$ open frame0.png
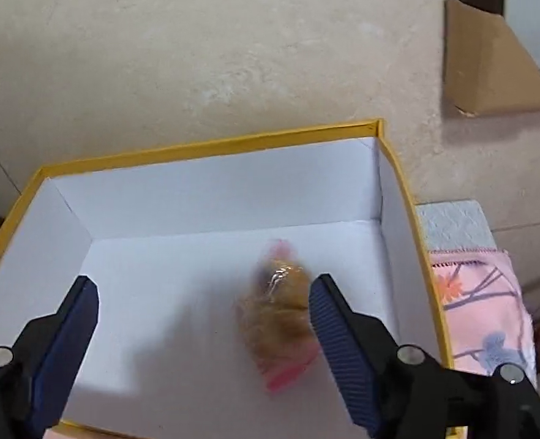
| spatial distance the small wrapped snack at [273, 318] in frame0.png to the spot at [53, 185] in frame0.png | 25.1 cm |
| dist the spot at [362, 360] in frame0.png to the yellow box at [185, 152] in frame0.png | 25.5 cm |
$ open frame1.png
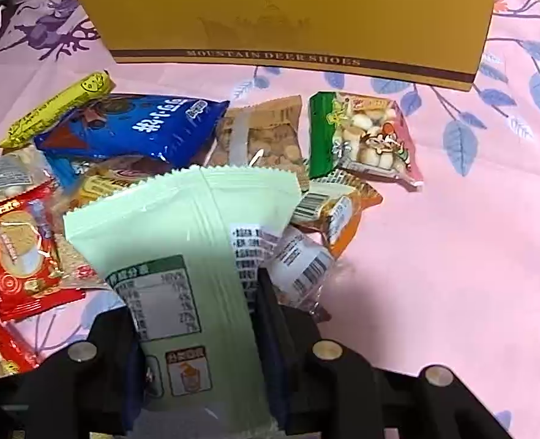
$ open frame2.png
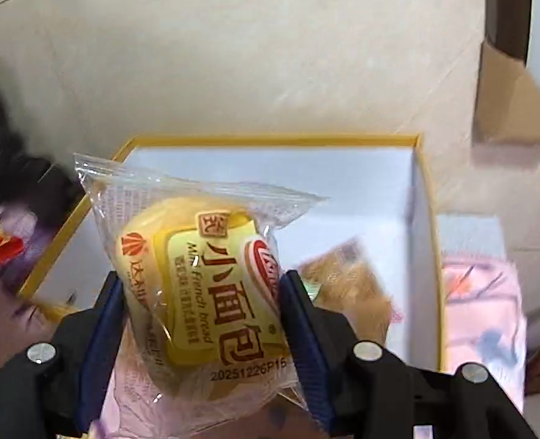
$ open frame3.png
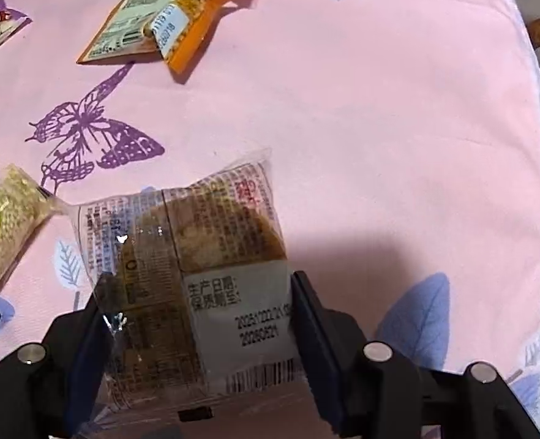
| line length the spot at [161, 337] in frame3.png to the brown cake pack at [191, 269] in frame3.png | 2.1 cm |
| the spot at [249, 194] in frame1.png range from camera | 11.8 cm |
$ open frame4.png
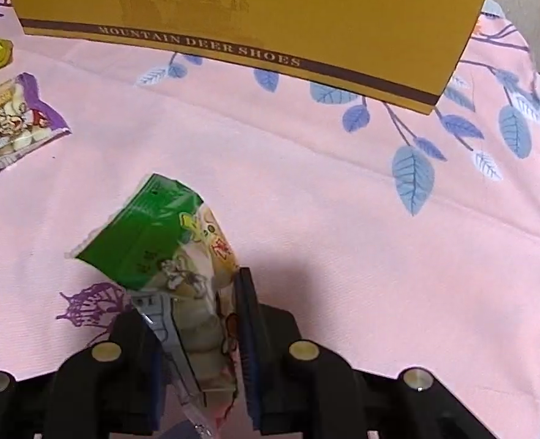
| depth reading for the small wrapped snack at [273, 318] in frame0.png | 29.0 cm |
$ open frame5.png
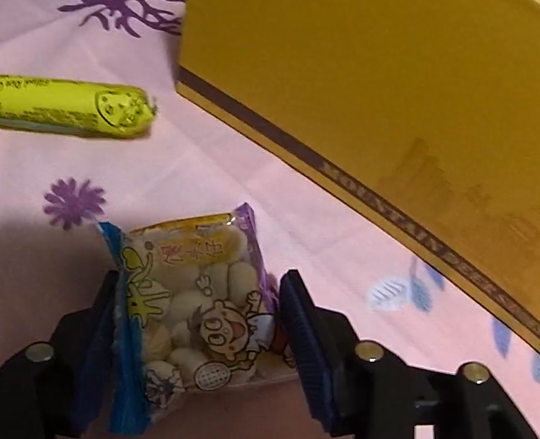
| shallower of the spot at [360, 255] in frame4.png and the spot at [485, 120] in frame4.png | the spot at [360, 255] in frame4.png |
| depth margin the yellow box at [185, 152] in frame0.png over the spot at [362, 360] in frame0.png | 22.1 cm |
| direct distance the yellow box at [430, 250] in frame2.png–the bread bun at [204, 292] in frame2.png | 22.0 cm |
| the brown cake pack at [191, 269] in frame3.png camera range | 10.3 cm |
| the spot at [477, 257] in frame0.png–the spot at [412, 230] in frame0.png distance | 13.8 cm |
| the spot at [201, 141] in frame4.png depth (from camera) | 20.0 cm |
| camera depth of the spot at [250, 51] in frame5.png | 14.6 cm |
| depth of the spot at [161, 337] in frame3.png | 9.7 cm |
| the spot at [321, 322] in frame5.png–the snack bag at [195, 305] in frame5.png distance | 4.0 cm |
